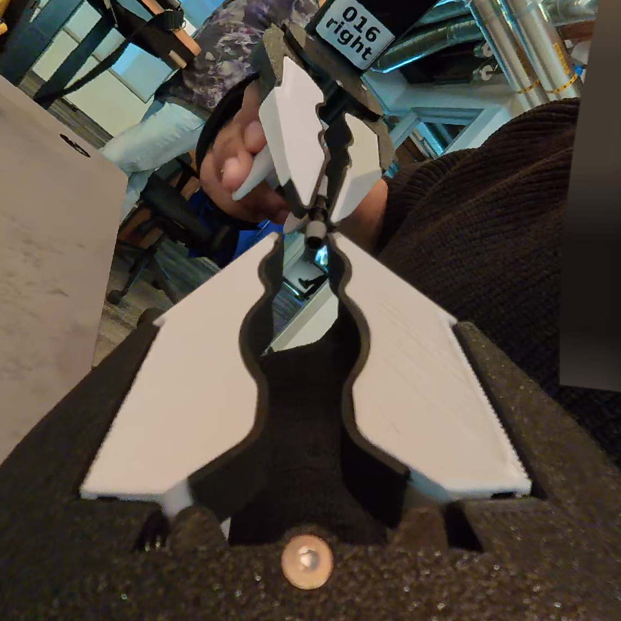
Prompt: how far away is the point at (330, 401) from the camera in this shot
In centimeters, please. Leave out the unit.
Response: 23.9

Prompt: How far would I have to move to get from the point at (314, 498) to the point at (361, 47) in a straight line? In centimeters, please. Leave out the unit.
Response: 24.6

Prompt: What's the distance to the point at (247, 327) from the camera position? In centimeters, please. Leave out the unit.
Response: 9.5

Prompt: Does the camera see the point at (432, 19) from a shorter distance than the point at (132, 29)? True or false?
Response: false

